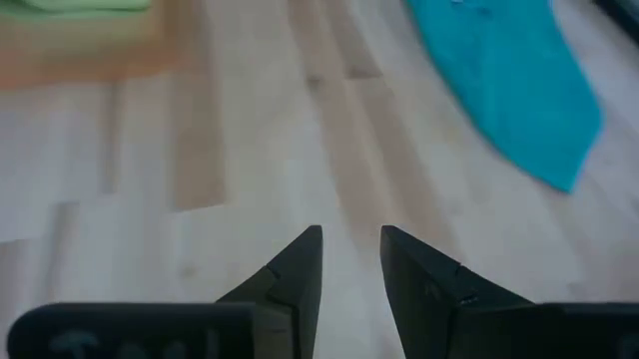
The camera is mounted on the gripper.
| the teal towel near column 510, row 81 distance (gripper tips) | 12.9 inches |
